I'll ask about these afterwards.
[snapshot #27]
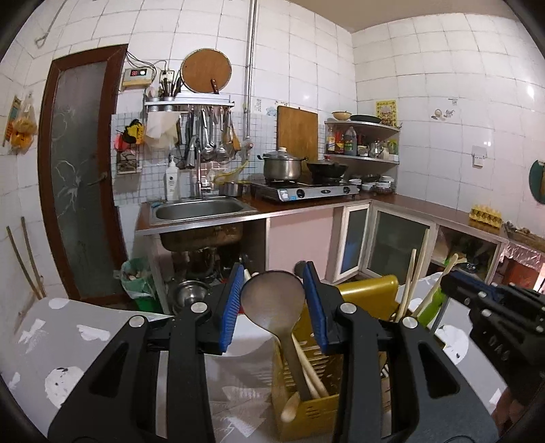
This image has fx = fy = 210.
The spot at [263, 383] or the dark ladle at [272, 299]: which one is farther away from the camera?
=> the spot at [263, 383]
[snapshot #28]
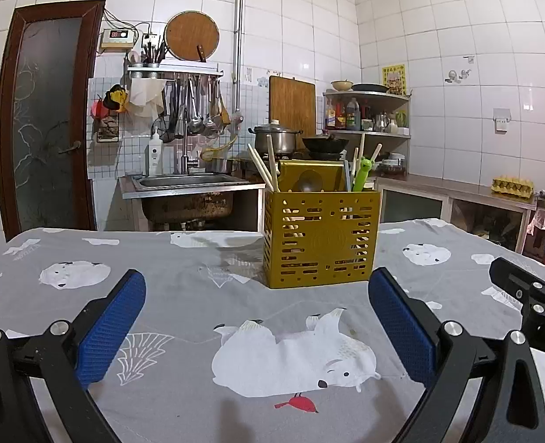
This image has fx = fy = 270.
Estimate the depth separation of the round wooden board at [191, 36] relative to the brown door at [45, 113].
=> 12.6 inches
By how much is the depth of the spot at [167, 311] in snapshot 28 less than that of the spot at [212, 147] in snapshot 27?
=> 38.1 inches
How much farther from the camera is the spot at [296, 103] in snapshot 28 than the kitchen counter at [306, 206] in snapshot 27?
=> 29.7 inches
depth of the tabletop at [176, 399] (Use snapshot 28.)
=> 6.7 inches
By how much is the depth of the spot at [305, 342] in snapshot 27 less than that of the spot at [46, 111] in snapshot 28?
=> 34.7 inches
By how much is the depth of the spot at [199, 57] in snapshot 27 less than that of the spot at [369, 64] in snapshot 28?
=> 42.5 inches
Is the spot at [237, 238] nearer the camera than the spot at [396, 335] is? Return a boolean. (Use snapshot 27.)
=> false
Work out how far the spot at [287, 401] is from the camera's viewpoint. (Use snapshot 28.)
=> 7.0 inches
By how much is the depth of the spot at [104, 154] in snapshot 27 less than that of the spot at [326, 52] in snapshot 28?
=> 40.0 inches
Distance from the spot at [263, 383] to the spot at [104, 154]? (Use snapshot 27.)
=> 56.6 inches
